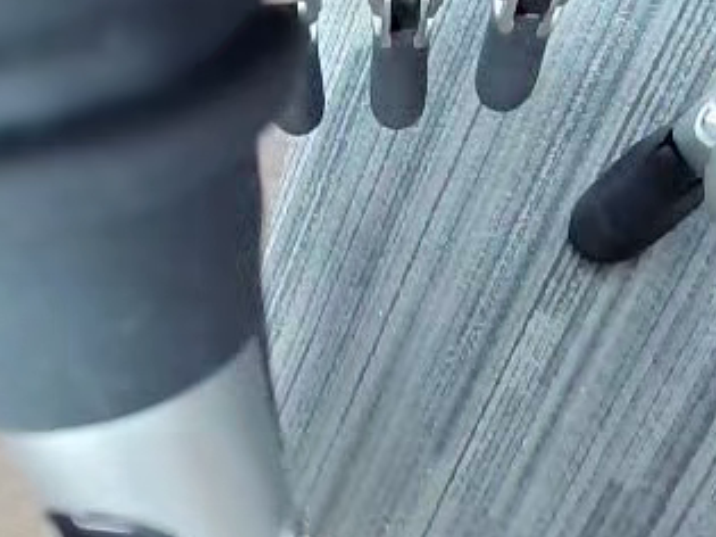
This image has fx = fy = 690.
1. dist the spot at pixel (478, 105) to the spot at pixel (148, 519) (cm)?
58.1 cm
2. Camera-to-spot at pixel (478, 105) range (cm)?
60.4 cm
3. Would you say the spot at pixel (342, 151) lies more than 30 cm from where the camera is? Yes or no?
Yes
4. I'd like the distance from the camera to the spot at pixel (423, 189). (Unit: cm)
62.3 cm
